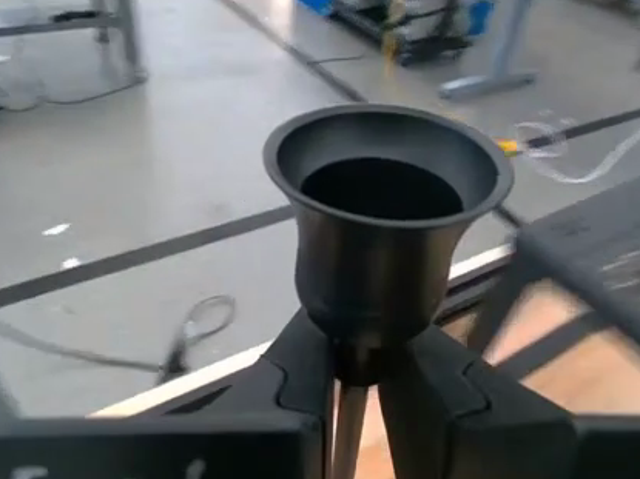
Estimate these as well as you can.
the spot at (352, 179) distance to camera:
0.3ft
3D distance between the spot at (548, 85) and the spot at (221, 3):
6.8ft
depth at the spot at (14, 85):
6.8ft
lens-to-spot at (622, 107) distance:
8.8ft
